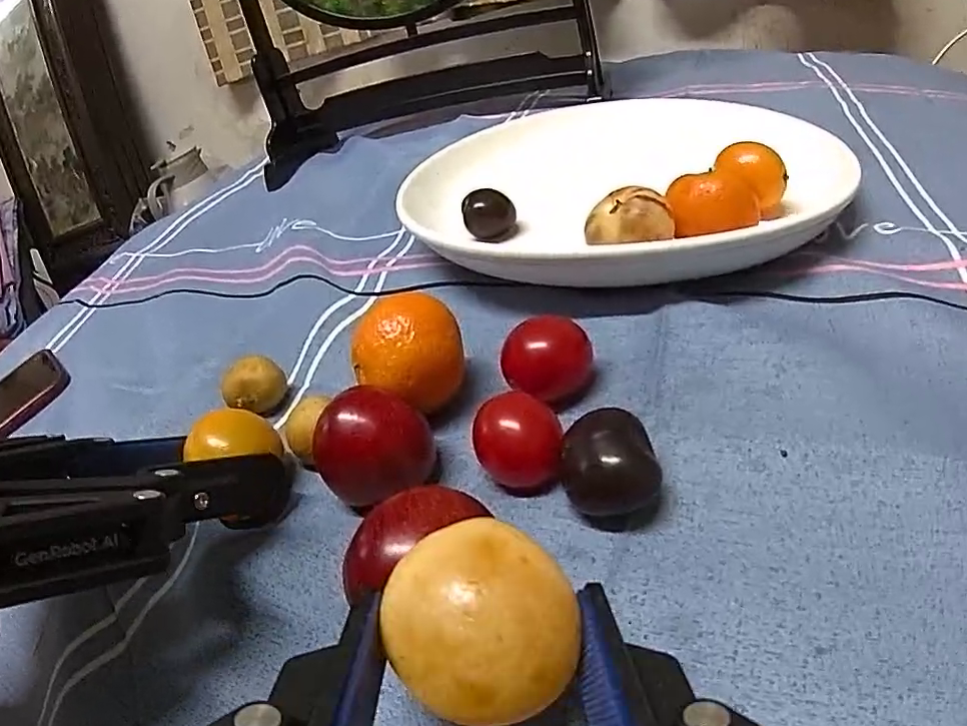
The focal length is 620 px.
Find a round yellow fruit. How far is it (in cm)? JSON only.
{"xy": [481, 623], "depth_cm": 9.8}
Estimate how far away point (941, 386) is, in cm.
16.8
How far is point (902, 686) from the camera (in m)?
0.110
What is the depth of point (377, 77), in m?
1.173
